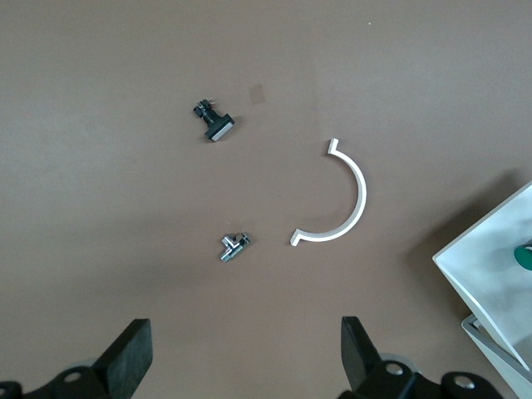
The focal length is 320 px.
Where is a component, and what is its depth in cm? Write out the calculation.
Position in the image: (220, 125)
Opposite edges: (197, 105), (224, 133)
Size in the image = sqrt((224 - 197)**2 + (133 - 105)**2) = 39 px
Physical size ~ 6.3 cm
Depth = focal length * physical size / size in the image = 320 * 6.3 / 39 = 51.7 cm
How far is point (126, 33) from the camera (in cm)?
51.3
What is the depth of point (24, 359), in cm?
60.1
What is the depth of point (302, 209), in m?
0.565
